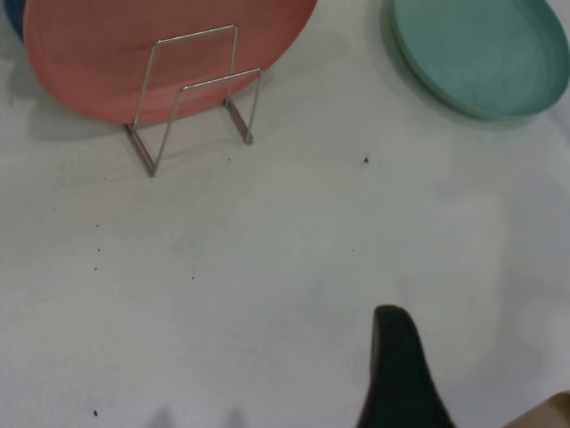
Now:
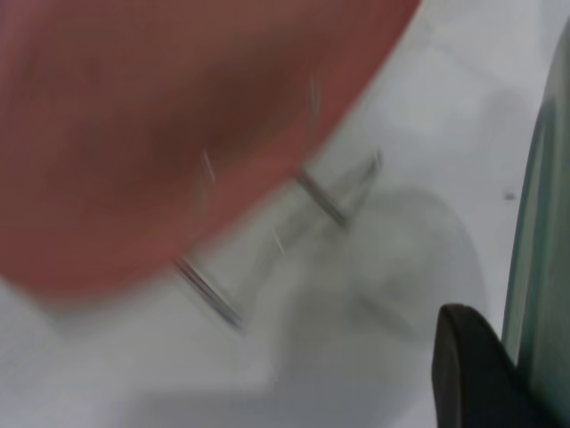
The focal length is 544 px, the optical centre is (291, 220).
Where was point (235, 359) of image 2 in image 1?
[151, 202]
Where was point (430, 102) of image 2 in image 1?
[336, 92]
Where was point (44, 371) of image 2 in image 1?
[23, 168]
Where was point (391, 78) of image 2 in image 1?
[314, 68]
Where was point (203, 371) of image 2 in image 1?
[128, 202]
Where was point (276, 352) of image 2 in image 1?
[180, 207]
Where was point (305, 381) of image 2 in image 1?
[194, 230]
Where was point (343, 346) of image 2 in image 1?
[226, 217]
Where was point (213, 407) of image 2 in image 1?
[127, 225]
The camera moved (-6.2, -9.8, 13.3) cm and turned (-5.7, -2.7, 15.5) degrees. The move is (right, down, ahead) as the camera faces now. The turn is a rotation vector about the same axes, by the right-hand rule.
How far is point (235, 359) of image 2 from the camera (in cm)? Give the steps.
Same point in image 1: (151, 202)
Lens distortion: small
Corrected for the turn = (151, 202) rotated by (5.7, 2.7, -15.5) degrees = (170, 183)
Shift in y = 183 - 359 = -176 px
Pixels from centre = 183 - 220 = -37 px
Depth = (focal length * move down - pixels from centre * move ahead) / shift = (544 * (-9.8) - (-37) * 13.3) / (-176) = (-5331.2 - (-492.1)) / (-176) = -4839.1 / (-176) = 27.5 cm
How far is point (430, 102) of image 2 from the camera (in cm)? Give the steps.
Same point in image 1: (336, 92)
Lens distortion: small
Corrected for the turn = (336, 92) rotated by (5.7, 2.7, -15.5) degrees = (319, 22)
Shift in x = 319 - 430 = -111 px
Pixels from centre = 319 - 291 = 28 px
Depth = (focal length * move right - pixels from centre * move ahead) / shift = (544 * (-6.2) - 28 * 13.3) / (-111) = (-3372.8 - 372.4) / (-111) = -3745.2 / (-111) = 33.7 cm
